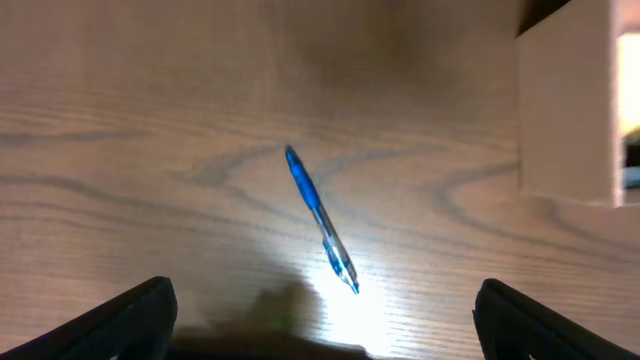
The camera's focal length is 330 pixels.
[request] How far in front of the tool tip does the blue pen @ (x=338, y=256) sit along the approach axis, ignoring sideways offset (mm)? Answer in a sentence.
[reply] To be level with the blue pen @ (x=338, y=256), the gripper must still advance 161 mm.
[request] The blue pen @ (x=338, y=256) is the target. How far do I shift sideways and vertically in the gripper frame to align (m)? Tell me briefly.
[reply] Shift 0.015 m right and 0.117 m down.
